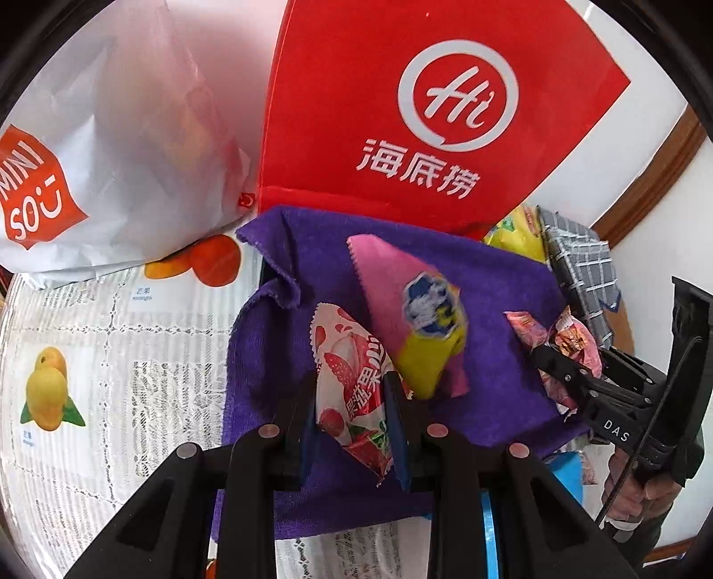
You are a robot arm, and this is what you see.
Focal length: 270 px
(1) Of the point at [321, 279] and the point at [237, 514], which is a longer way from the camera? Format: JSON
Solution: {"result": "point at [321, 279]"}
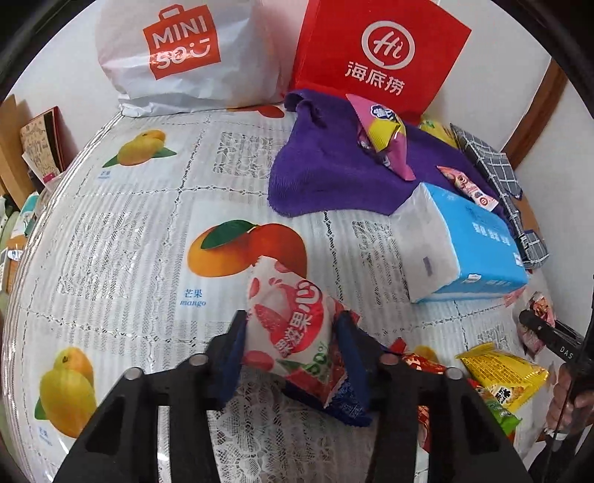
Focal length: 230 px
(2) Of the point at [295, 253] and the point at [366, 438], which is a longer way from the camera? Format: JSON
Solution: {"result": "point at [295, 253]"}
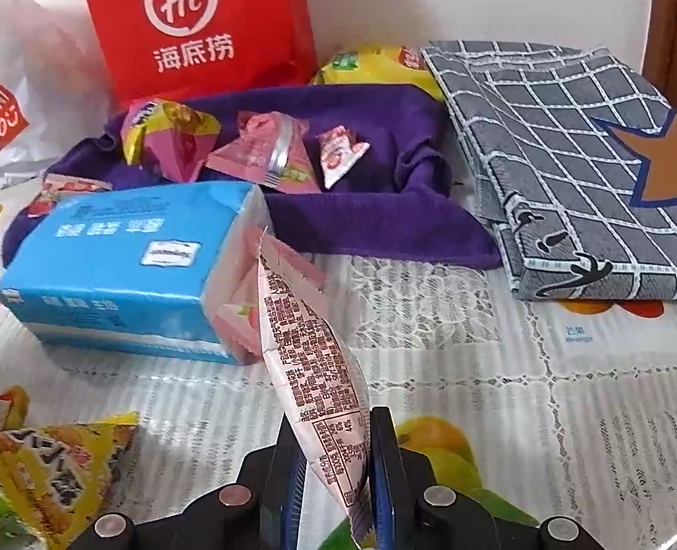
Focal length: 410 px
(3) Of the point at [198, 437] and the point at [249, 14], which is a longer way from the camera? Format: JSON
Solution: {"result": "point at [249, 14]"}
